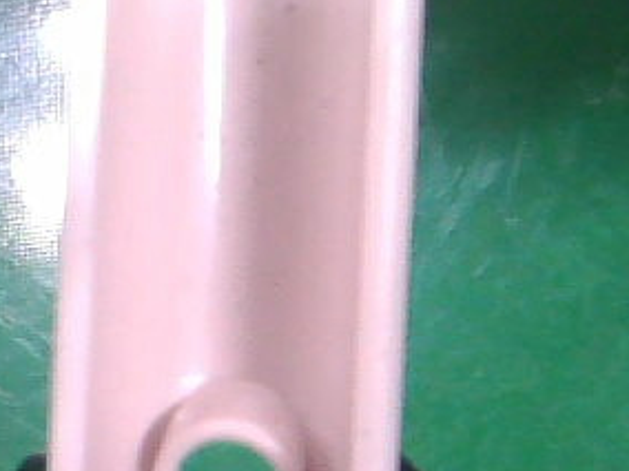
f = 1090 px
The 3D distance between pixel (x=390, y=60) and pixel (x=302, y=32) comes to 1.3cm.
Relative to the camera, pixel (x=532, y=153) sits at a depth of 19.7cm.
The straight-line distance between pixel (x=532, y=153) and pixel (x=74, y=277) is 12.0cm.
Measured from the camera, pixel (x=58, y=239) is 21.2cm away.
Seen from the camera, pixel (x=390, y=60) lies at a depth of 9.8cm.
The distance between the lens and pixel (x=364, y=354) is 9.6cm.
